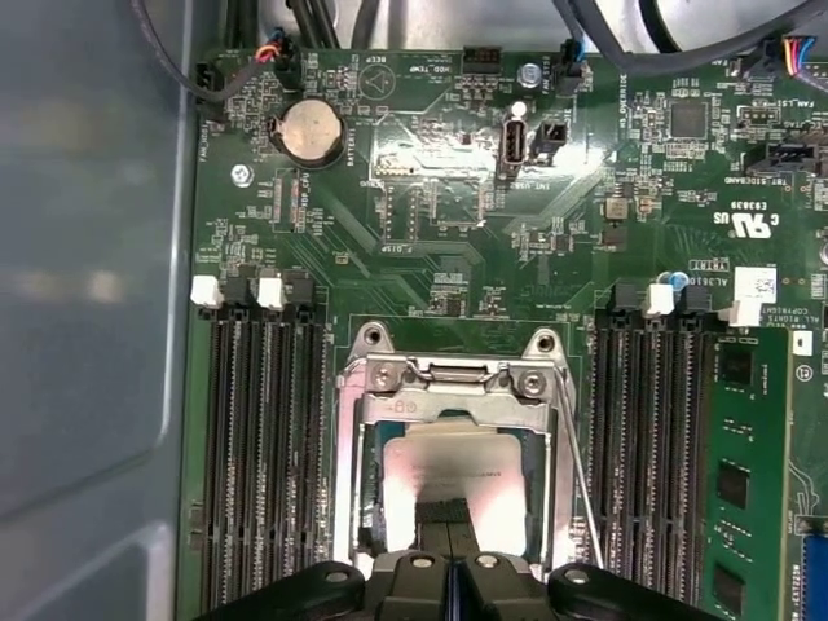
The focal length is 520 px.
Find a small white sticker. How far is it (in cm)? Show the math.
Position in the image: (754, 283)
Endpoints: (735, 283), (775, 286)
Size in pixels = √((775 − 735)² + (286 − 283)²) = 40 px
Physical size ≈ 1.3 cm
Depth = focal length × physical size / size in pixels = 520 × 1.3 / 40 = 16.9 cm
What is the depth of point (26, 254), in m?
0.107
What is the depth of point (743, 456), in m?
0.142
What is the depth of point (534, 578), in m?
0.102
